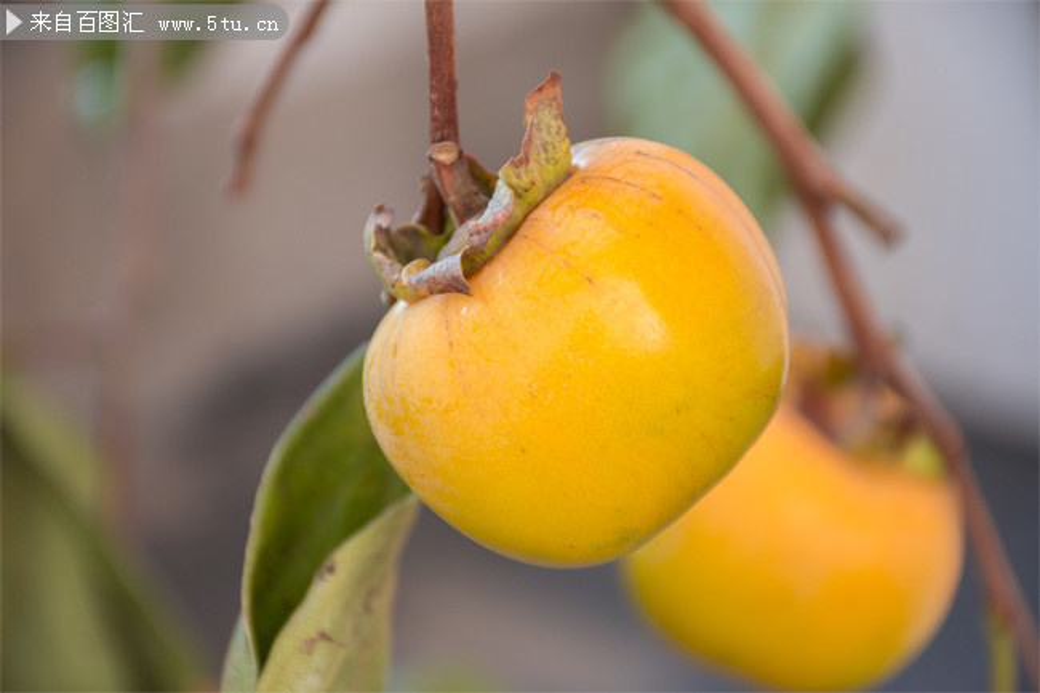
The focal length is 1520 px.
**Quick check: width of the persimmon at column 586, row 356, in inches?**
Probably around 2.5 in.

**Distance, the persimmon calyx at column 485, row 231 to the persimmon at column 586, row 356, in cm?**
2.5 cm

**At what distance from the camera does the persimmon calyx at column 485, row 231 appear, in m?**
0.228 m from the camera.

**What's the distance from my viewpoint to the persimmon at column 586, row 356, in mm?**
Approximately 222 mm.

